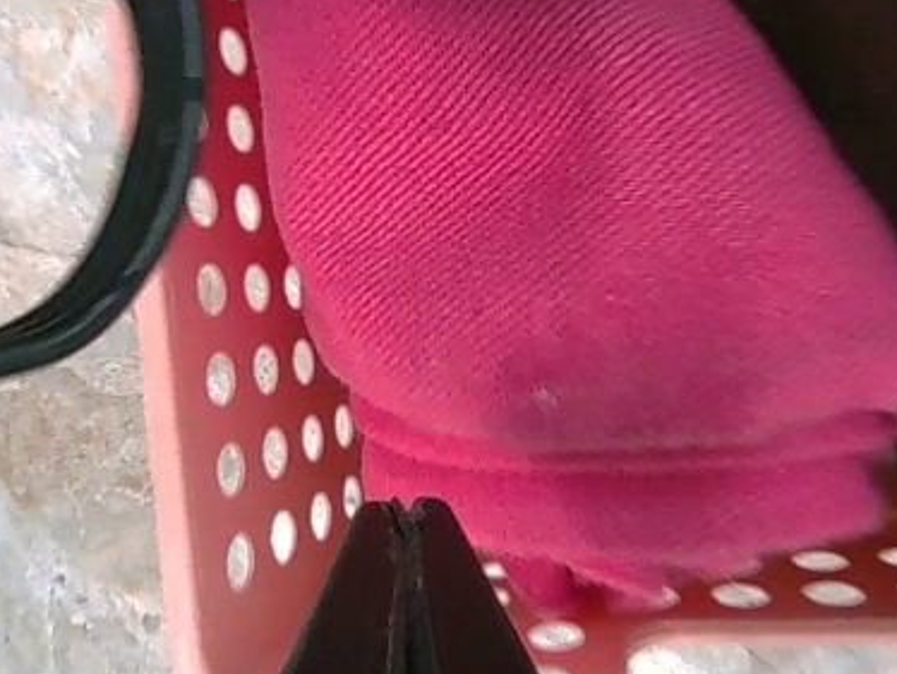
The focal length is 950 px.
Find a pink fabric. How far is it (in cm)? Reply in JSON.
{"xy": [622, 322], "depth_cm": 10.8}
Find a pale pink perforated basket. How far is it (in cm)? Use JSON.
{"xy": [255, 442], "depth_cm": 16.2}
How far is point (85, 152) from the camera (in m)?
0.251
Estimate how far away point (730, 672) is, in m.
0.193
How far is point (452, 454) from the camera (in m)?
0.123
